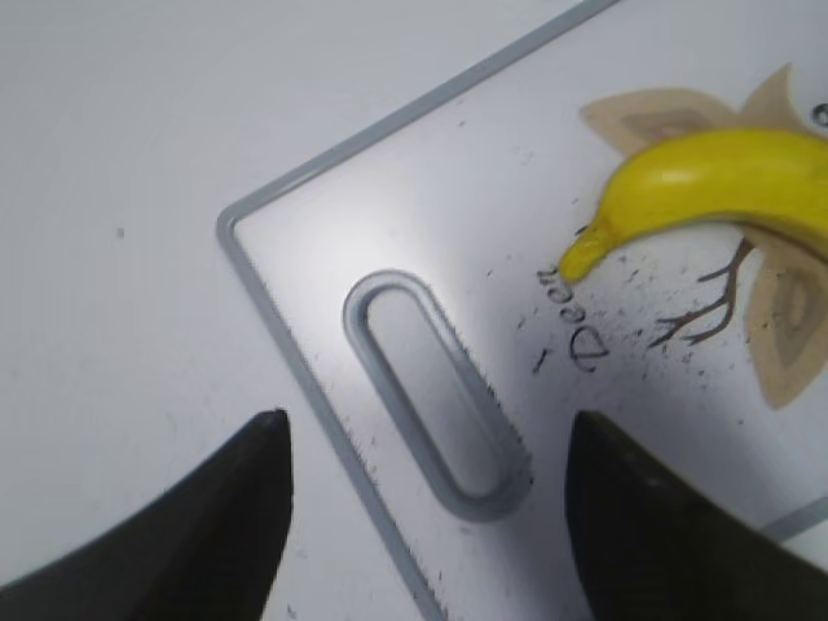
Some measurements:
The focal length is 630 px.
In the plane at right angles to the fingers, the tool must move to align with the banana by 0.113m to the right and 0.032m up.
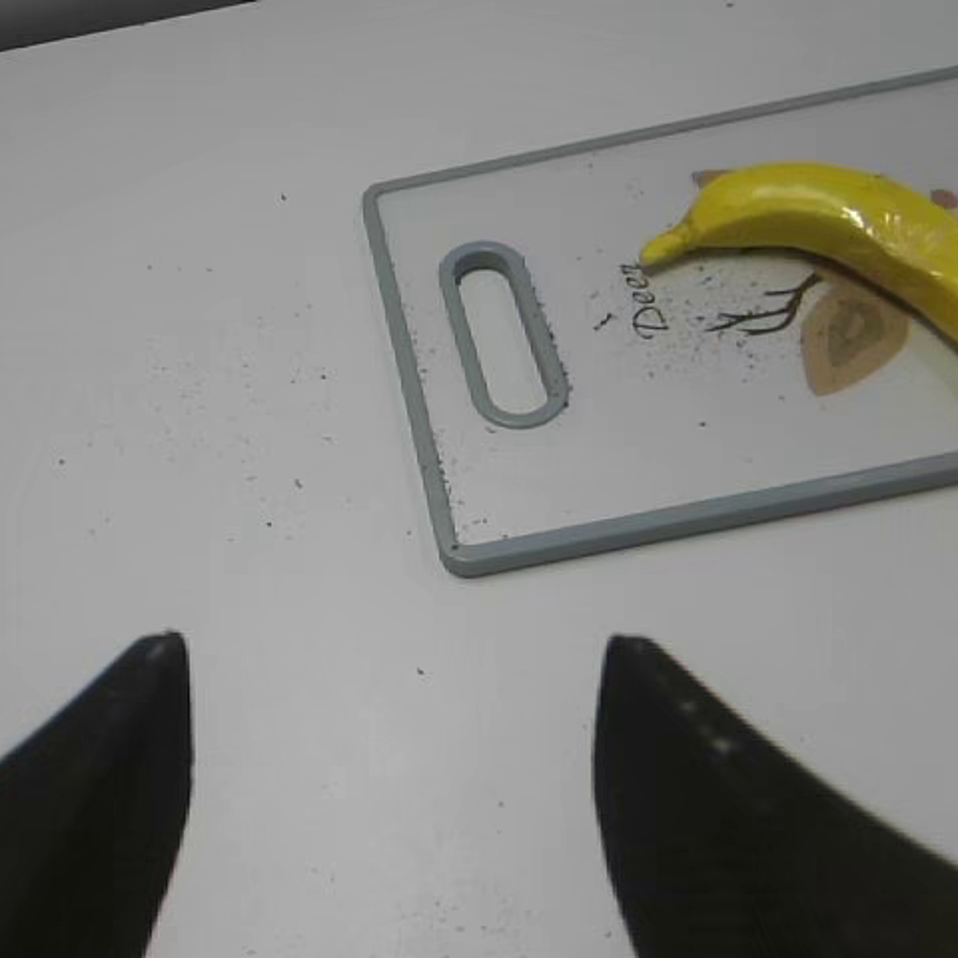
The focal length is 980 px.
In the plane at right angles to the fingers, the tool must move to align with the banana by 0.190m to the right and 0.020m up.
